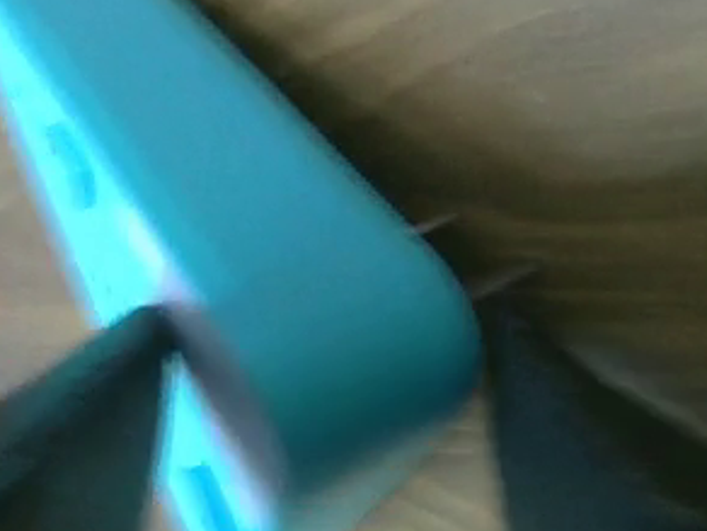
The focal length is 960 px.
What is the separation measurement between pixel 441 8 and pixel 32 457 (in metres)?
0.089

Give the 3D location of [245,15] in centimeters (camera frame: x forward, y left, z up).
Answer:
(18.0, 2.1, 4.7)

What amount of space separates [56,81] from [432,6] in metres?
0.059

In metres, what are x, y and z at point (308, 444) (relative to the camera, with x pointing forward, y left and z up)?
(0.118, 0.005, -0.022)

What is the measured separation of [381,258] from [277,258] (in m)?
0.014

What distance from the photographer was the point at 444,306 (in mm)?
125

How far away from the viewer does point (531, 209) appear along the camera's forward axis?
0.481 feet

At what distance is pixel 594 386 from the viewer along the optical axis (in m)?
0.107

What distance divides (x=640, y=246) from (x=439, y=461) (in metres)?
0.078

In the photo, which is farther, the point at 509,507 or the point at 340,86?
the point at 340,86

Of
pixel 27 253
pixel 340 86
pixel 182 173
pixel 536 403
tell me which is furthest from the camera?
pixel 27 253

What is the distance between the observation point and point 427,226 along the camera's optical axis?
6.46 inches

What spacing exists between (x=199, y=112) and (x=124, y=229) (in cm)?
2.0

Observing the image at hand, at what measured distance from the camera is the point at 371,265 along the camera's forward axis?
0.126m

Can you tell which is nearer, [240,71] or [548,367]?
[548,367]

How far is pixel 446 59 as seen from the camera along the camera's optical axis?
14.6 cm

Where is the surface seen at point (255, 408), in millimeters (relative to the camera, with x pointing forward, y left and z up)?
(118, 12, -17)

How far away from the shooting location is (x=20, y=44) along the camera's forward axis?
6.13 inches

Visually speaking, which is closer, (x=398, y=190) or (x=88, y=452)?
(x=88, y=452)

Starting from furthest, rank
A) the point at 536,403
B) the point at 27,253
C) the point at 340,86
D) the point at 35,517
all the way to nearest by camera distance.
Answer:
the point at 27,253, the point at 340,86, the point at 536,403, the point at 35,517

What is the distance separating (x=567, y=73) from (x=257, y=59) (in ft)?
0.237

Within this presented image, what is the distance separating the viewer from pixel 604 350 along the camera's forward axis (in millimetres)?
148

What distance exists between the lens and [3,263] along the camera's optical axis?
0.355m
